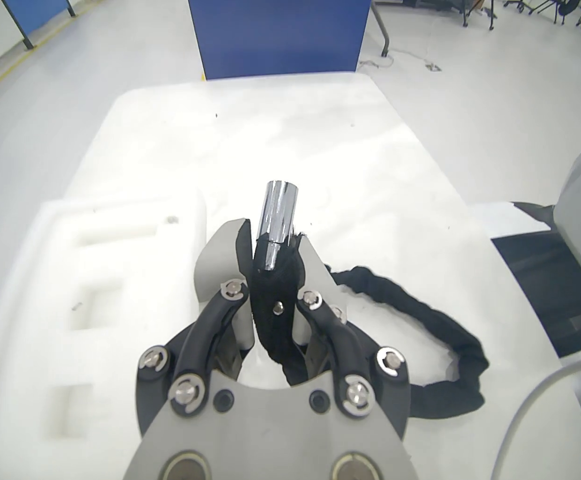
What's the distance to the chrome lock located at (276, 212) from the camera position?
12.8 cm
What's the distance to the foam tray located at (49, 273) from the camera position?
20.9 cm
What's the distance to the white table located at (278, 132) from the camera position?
40.9 cm
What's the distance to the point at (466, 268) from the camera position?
27.5 cm
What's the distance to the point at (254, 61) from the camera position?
54.2 cm
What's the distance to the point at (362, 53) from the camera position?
215.1 cm
